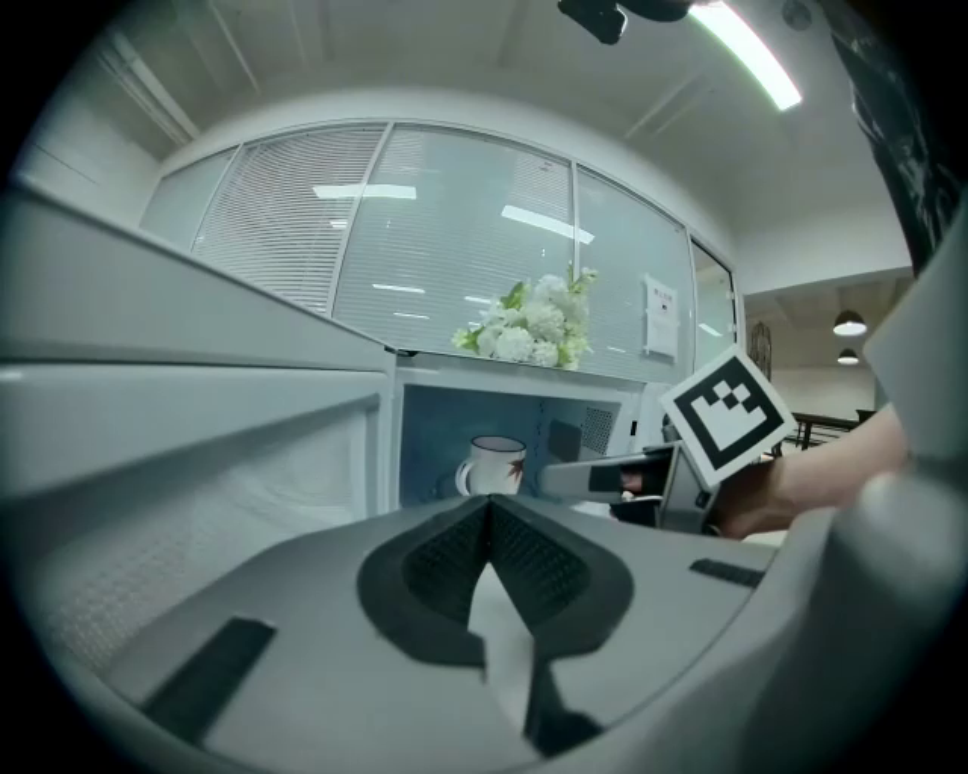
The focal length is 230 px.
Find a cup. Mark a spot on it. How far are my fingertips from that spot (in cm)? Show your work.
Where the fingertips would meet: at (500, 490), depth ≈ 11.0 cm
Cup: at (495, 466), depth ≈ 27.7 cm
Ahead = object depth - fingertip depth = 27.7 - 11.0 = 16.7 cm
Right of the fingertips ≈ 0.5 cm
Down from the fingertips ≈ 4.8 cm
Total distance = sqrt(ahead^2 + right^2 + down^2) = sqrt(16.7^2 + 0.5^2 + 4.8^2) = 17.4 cm
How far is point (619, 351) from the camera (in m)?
1.109
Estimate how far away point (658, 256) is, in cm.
116.4
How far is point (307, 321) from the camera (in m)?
0.071
